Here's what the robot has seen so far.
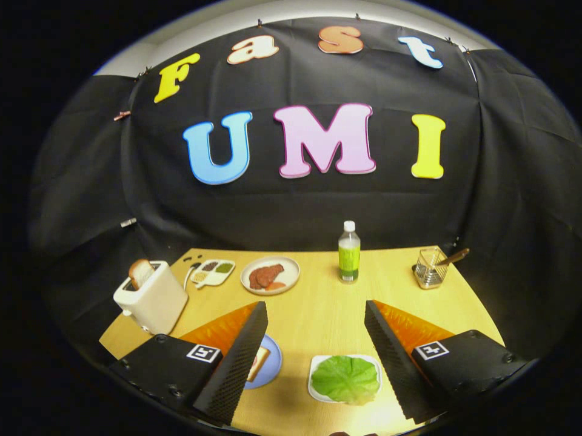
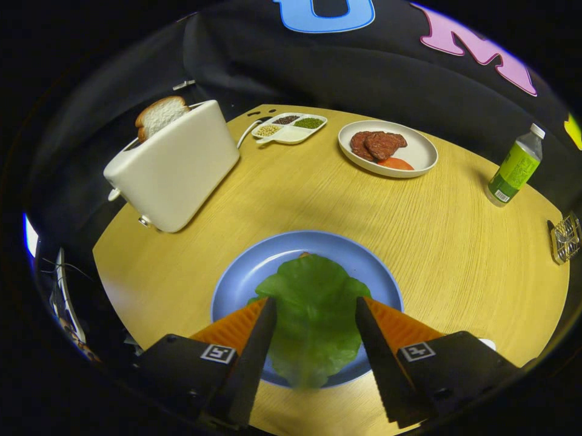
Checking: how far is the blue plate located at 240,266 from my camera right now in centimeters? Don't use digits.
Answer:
Twenty centimetres.
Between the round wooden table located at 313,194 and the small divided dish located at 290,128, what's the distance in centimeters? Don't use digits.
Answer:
Twenty-three centimetres.
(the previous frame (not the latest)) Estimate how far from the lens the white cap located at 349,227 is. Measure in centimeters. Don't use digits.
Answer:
Forty-nine centimetres.
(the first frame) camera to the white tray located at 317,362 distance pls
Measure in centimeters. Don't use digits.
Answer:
Thirty centimetres.
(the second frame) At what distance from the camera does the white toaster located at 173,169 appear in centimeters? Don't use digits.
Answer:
Twenty-three centimetres.
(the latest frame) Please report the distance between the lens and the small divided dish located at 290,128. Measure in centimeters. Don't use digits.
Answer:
Forty-one centimetres.
